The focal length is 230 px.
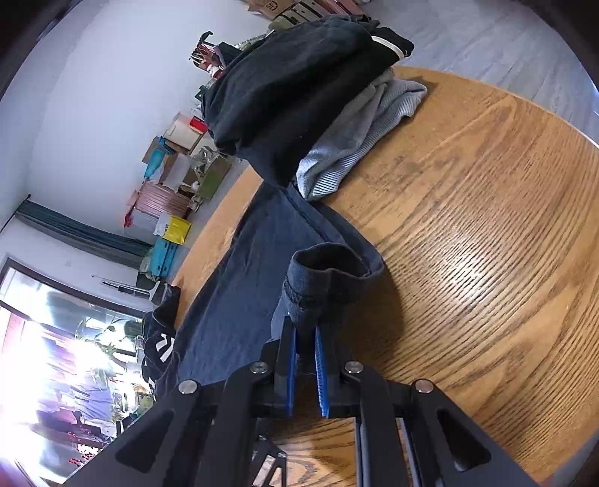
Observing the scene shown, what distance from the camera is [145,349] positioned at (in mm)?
483

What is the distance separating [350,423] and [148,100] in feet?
9.153

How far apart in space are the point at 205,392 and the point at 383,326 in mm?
152

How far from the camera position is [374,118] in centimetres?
24.1

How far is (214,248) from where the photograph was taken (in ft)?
1.602

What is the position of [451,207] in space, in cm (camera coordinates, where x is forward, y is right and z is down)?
(16.3, 13.0, -4.5)

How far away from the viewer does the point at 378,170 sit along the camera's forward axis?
0.233m

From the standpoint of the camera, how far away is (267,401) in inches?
2.65

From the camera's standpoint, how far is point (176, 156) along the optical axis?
181.3 centimetres

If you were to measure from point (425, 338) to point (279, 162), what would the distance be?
0.220 meters

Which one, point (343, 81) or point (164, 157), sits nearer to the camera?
point (343, 81)

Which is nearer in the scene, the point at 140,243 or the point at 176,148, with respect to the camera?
the point at 176,148

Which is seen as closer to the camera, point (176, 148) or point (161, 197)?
point (176, 148)

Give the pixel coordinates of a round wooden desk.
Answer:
[487, 232]

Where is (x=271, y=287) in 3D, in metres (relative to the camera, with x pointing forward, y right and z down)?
(0.292, -0.035, 0.034)

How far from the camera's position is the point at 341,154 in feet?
0.846

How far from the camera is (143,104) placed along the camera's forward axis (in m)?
1.555

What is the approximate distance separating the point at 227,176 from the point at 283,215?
6.106ft
